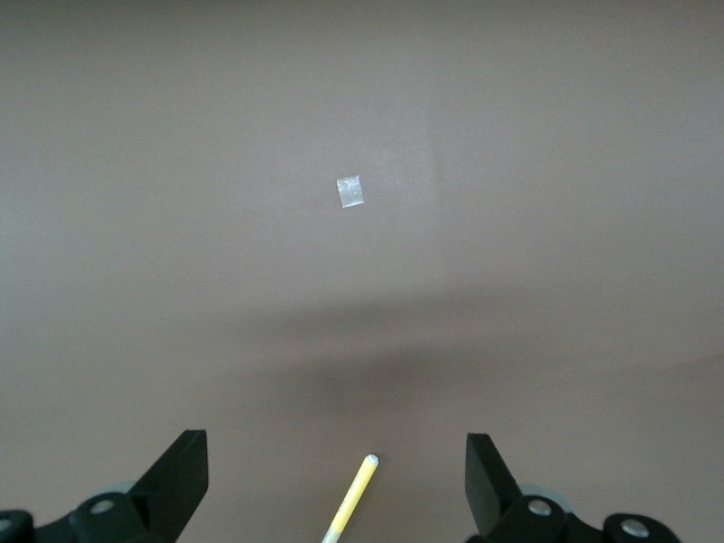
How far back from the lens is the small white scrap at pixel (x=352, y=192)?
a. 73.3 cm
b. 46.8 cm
b.
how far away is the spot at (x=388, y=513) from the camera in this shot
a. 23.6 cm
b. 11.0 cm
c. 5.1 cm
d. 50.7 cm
d.
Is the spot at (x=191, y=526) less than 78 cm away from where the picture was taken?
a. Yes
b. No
a.
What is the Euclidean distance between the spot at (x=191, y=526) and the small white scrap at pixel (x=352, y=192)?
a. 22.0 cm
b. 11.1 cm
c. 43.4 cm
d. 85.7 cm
c.
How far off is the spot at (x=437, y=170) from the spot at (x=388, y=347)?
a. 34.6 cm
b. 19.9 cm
b.
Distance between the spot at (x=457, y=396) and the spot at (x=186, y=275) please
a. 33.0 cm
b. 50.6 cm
a.
